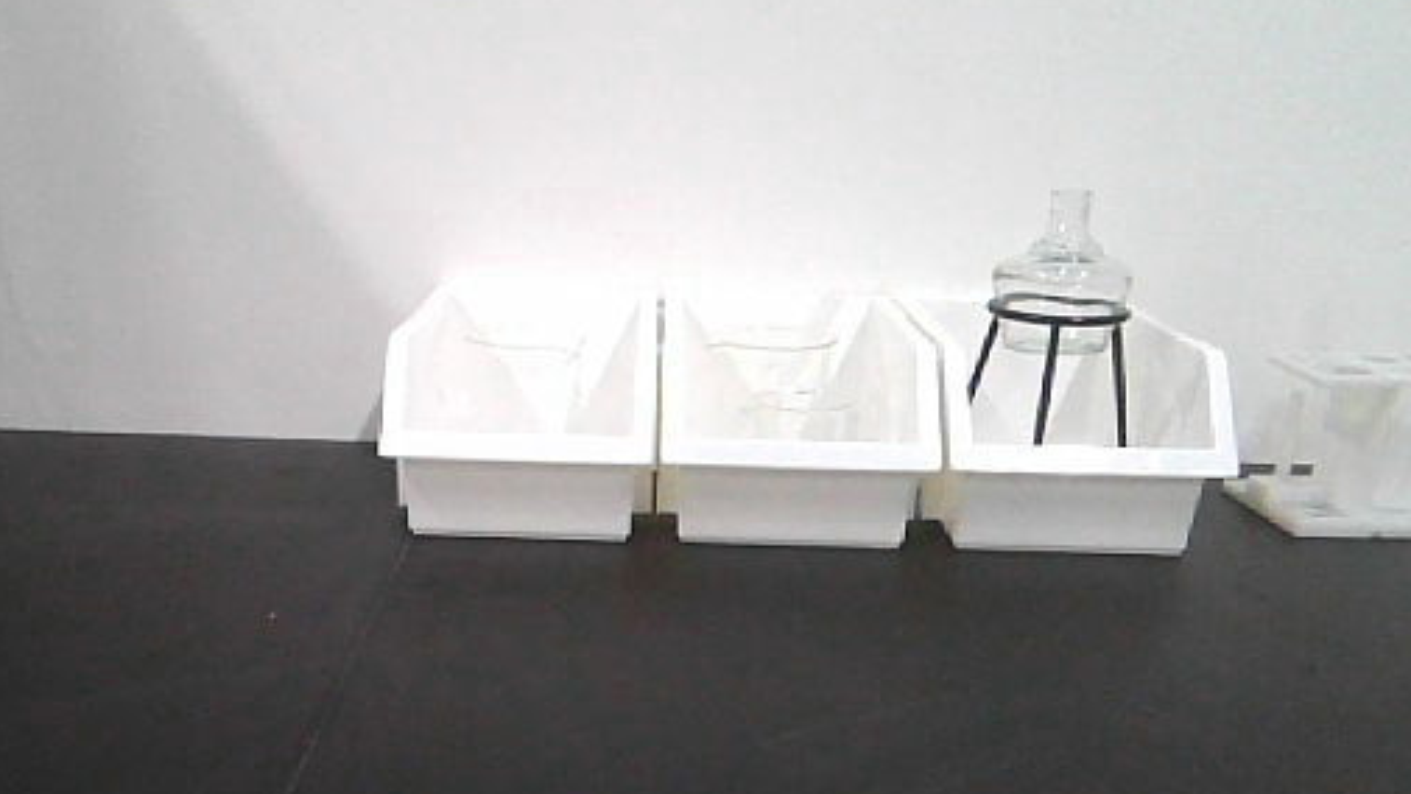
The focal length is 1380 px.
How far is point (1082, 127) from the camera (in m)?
0.885
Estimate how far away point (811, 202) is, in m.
0.909
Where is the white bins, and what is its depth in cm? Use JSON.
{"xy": [794, 417], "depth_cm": 90.6}
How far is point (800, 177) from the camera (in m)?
0.902
